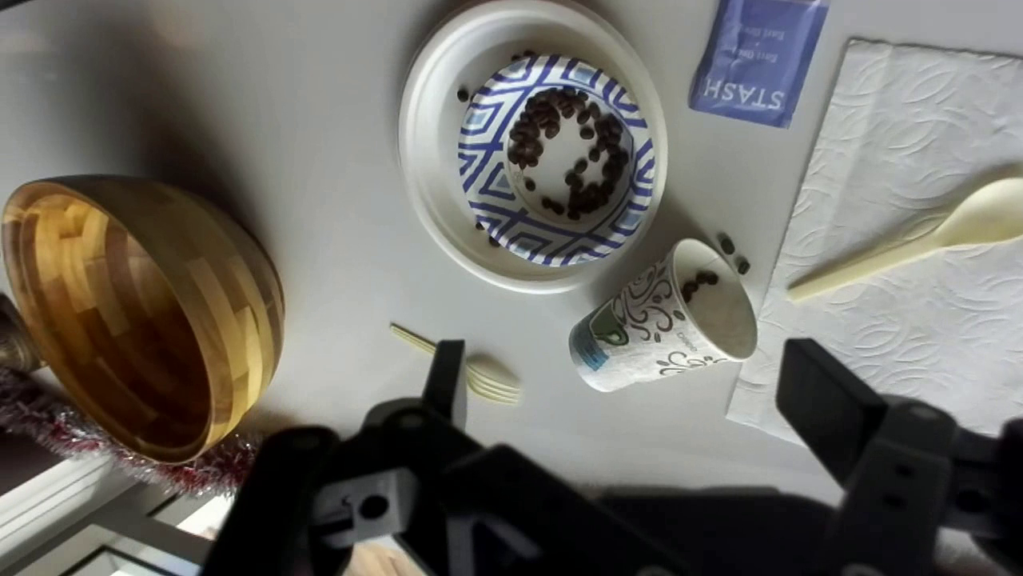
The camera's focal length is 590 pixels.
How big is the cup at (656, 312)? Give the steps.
True size ≈ 13.0 cm
Edge pixels: (570, 333), (745, 292)
Size in the image = √((745 - 570)² + (333 - 292)²) = 180 px
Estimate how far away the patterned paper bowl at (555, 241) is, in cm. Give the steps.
True size ≈ 14.8 cm
Edge pixels: (556, 54), (556, 266)
Size in the image = 266 - 54 = 212 px
Depth = focal length × true size / size in the image = 590 × 14.8 / 212 = 41.2 cm
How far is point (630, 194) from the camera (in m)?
0.410
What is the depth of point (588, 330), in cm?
43.8
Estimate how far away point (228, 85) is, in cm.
57.9
